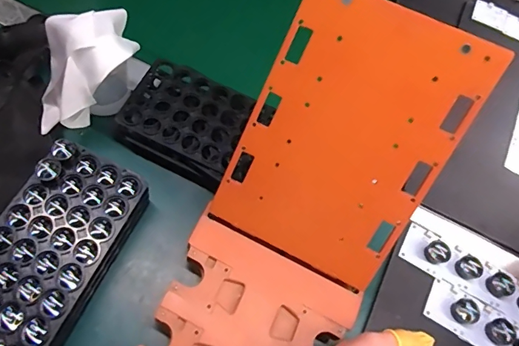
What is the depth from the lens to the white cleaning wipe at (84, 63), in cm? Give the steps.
Opposite edges: (86, 11), (85, 127)
True span across the view ≈ 12.2 cm
Span in pixels = sqrt((86 - 85)^2 + (127 - 11)^2) = 116 px
Focal length ≈ 420 px
Distance from the camera = focal length * true span / span in pixels = 420 * 12.2 / 116 = 44.2 cm
